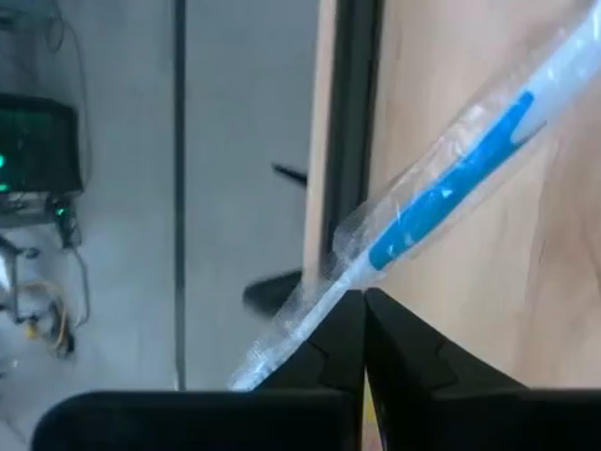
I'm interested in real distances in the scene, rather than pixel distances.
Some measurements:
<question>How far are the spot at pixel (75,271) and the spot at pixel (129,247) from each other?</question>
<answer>0.72 m</answer>
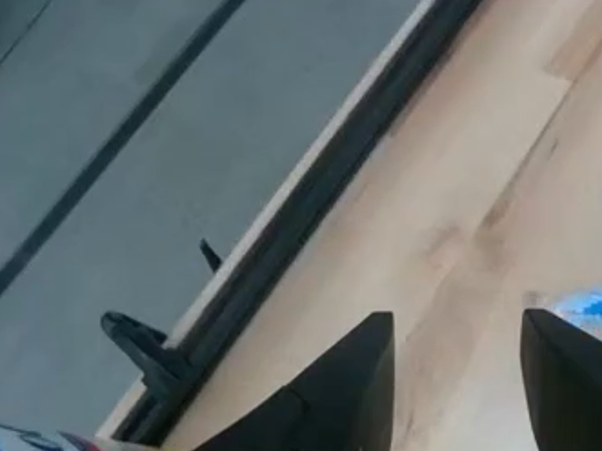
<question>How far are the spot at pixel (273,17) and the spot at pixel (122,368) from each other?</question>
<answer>1.15 m</answer>
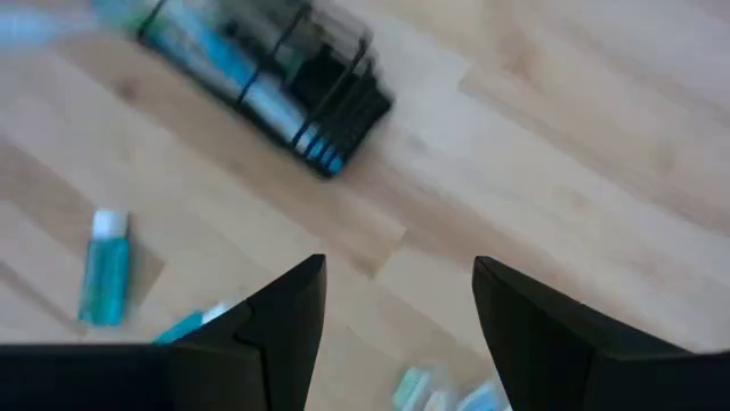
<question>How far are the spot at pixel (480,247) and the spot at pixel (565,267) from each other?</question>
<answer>0.06 m</answer>
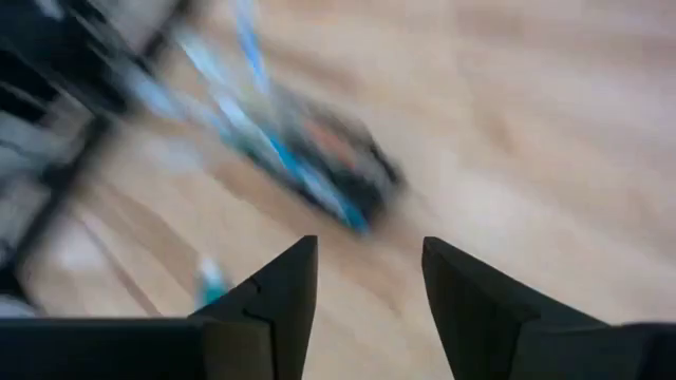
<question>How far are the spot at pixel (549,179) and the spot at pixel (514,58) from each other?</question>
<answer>0.13 m</answer>
